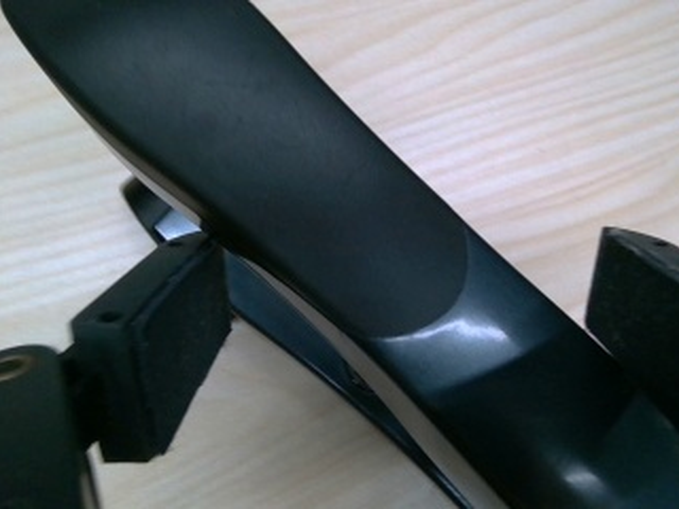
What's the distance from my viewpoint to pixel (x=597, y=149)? 7.6 inches from the camera.
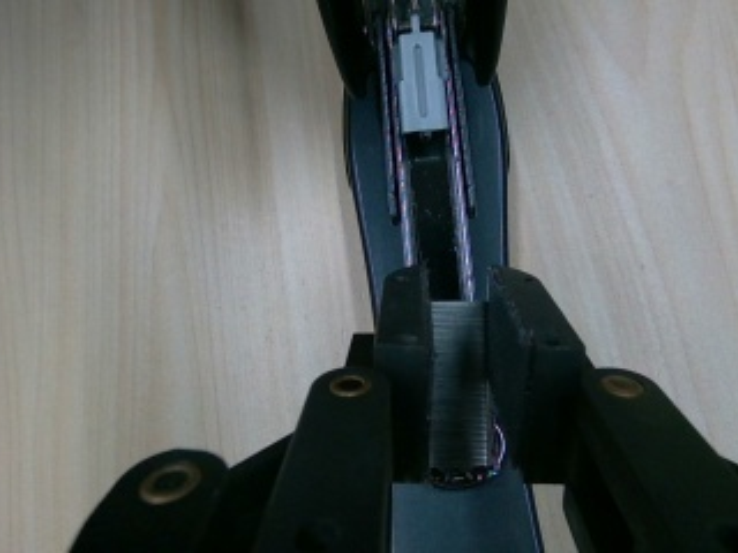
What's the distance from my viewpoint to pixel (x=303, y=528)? 1.9 inches from the camera.
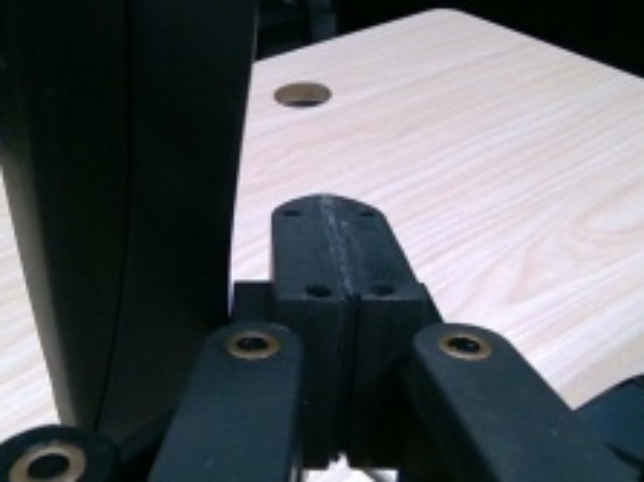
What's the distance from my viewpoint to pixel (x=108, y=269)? 3.2 inches from the camera.
